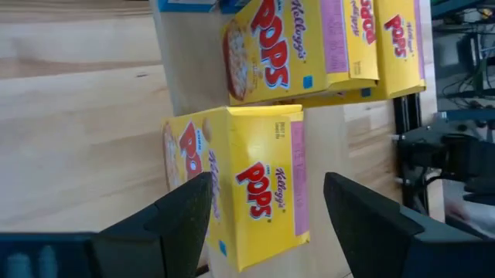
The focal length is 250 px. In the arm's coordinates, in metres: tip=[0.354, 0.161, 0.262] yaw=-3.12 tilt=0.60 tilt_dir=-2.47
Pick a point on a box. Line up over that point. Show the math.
Box: at (244, 181)
Where the gripper would land: (270, 184)
Gap right in the image ≈ -0.013 m
Gap up in the image ≈ 0.002 m
Image right, in the arm's axes = (cos(yaw), sin(yaw)) = (cos(-3.12), sin(-3.12)) = (-1.000, -0.022)
Image up, in the arm's axes = (-sin(yaw), cos(yaw)) = (0.022, -1.000)
Move = gap right × image right + gap up × image up = -0.013 × (-1.000, -0.022) + 0.002 × (0.022, -1.000) = (0.013, -0.002) m
New position = tip + move = (0.354, 0.161) + (0.013, -0.002) = (0.367, 0.159) m
Distance to move = √(0.013² + (-0.002)²) = 0.013 m
Lined up before moving (within 0.02 m)? 0.013 < 0.02, so yes
